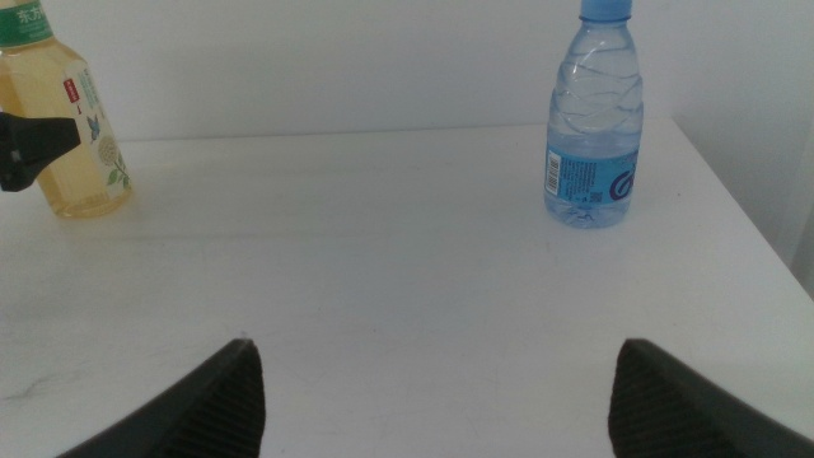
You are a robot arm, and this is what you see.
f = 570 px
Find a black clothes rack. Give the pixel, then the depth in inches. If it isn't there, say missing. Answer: missing
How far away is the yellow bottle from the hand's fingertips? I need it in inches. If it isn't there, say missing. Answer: Distance is 16.4 inches.
